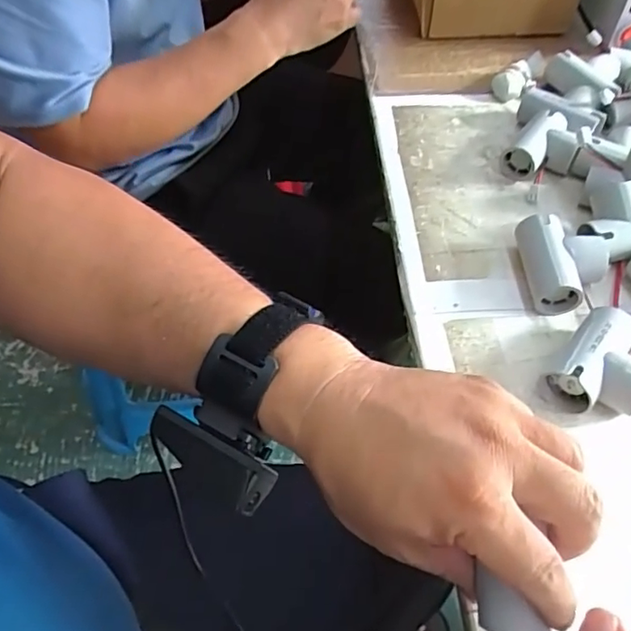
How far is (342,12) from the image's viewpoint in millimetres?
607

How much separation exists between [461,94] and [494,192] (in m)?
0.15

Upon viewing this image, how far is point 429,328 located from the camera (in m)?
0.41

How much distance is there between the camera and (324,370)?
27.0 centimetres

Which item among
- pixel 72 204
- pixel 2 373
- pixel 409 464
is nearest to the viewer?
pixel 409 464

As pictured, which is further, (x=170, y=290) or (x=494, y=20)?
(x=494, y=20)

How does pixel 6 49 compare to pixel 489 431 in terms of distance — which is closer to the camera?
pixel 489 431

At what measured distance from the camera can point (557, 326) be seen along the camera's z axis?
16.17 inches

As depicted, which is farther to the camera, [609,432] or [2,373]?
[2,373]

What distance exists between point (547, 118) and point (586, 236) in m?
0.15

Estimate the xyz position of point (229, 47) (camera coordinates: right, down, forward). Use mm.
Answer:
(-85, -265, 563)

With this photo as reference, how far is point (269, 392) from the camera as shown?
26.9 centimetres

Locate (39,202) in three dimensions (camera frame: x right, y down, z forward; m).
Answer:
(-0.141, -0.058, 0.292)

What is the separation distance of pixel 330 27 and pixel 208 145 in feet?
0.76

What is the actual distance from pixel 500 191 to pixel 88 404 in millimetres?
980

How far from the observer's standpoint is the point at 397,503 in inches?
9.21

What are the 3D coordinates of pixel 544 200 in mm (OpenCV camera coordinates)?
(200, -100, 492)

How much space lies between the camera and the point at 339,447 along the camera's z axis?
25.2 centimetres

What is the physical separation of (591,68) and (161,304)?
1.753ft

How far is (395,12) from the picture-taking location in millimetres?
795

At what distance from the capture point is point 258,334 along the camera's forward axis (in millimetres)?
278

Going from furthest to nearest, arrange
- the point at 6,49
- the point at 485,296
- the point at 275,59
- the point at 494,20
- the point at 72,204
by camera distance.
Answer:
the point at 494,20 > the point at 275,59 > the point at 6,49 > the point at 485,296 > the point at 72,204

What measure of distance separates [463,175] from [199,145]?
0.35 m
